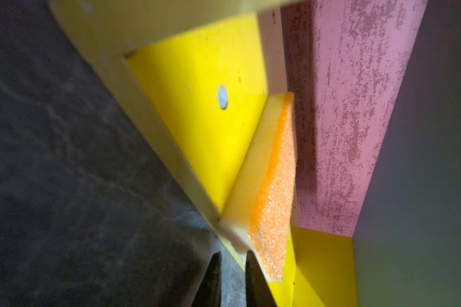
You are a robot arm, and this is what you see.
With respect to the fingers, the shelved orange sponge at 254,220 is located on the right.
